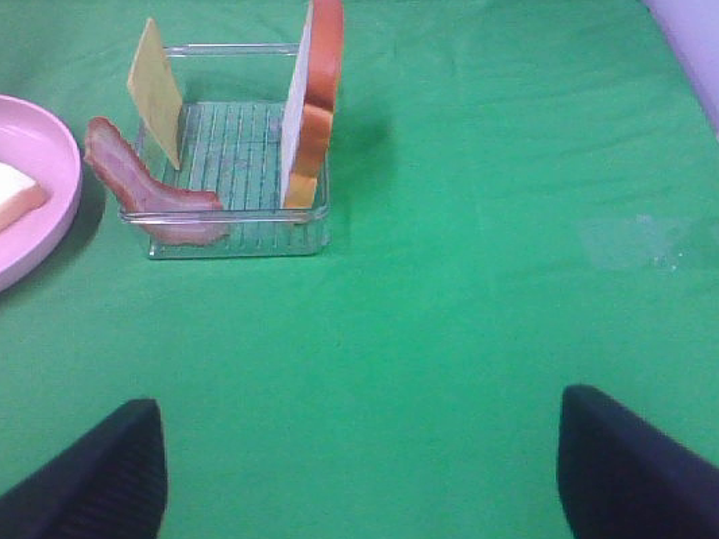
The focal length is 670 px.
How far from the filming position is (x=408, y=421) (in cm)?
38.8

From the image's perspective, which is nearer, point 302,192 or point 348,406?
point 348,406

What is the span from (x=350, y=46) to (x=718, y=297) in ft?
1.23

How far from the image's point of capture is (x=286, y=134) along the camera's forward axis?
492mm

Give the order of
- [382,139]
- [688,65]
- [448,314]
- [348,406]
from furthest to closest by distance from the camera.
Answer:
[688,65]
[382,139]
[448,314]
[348,406]

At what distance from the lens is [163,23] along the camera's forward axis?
643 mm

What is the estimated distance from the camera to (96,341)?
41.7 centimetres

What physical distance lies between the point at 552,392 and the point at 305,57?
0.25m

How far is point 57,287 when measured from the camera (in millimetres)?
442

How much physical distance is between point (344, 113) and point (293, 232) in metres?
0.14

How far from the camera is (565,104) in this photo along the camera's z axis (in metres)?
0.58

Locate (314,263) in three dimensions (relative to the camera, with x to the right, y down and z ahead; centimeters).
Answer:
(-3.1, -0.4, 46.1)

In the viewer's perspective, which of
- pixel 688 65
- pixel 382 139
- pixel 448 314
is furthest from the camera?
pixel 688 65

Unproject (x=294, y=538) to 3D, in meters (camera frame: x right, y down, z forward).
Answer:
(-0.033, 0.137, 0.346)

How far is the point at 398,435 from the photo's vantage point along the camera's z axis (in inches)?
15.04

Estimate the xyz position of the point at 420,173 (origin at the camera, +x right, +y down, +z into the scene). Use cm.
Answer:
(4.7, -7.5, 52.1)

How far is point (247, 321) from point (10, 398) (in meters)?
0.14

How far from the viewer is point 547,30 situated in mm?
648

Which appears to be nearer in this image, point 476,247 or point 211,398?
point 211,398

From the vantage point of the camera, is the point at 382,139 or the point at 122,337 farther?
the point at 382,139

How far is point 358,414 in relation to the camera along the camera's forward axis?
0.39 meters

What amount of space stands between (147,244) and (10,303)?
92 mm

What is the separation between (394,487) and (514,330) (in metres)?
0.13
